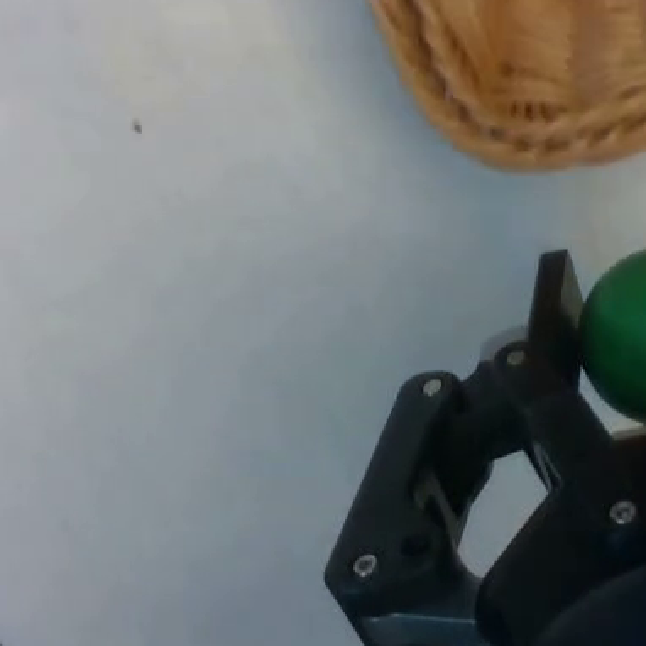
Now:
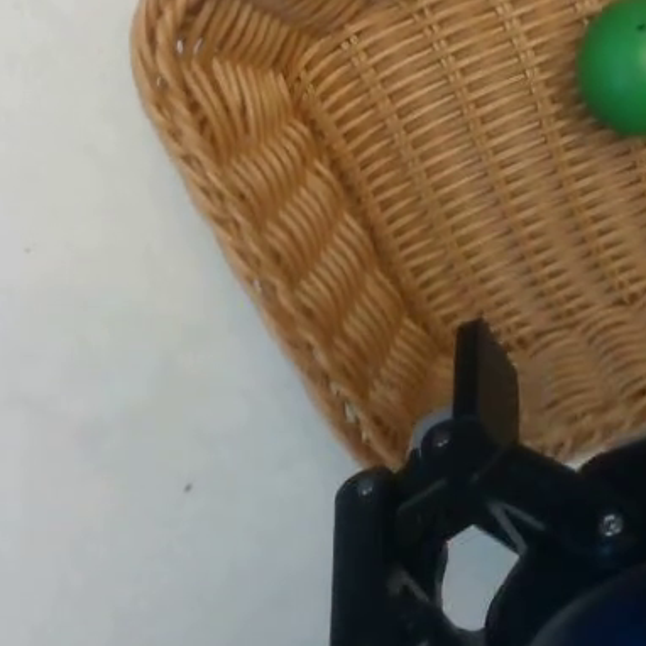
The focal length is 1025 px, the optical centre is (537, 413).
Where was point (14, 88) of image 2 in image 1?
out of view
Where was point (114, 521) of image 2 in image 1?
[35, 156]
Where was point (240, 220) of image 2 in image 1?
out of view
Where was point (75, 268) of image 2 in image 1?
out of view
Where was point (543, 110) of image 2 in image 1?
out of view
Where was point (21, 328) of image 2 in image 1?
out of view
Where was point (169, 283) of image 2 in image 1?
out of view
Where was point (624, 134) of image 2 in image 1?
out of view
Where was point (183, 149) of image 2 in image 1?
out of view
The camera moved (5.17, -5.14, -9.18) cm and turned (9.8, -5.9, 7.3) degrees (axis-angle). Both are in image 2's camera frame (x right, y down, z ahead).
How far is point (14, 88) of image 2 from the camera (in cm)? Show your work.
Same point in image 1: out of view, so can't triangulate
Estimated depth: about 37.1 cm
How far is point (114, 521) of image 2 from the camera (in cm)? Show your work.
Same point in image 1: (35, 156)
Lens distortion: small
Without the rotation = (35, 156) rotated by (-9.8, 5.9, -7.3) degrees = (154, 398)
Shift in y = 398 - 521 = -123 px
Pixels from centre = 398 - 413 = -15 px
Depth = (focal length * move down - pixels from centre * move ahead) / shift = (1025 * (-5.14) - (-15) * (-9.18)) / (-123) = (-5268.5 - 137.7) / (-123) = -5406.2 / (-123) = 44.0 cm
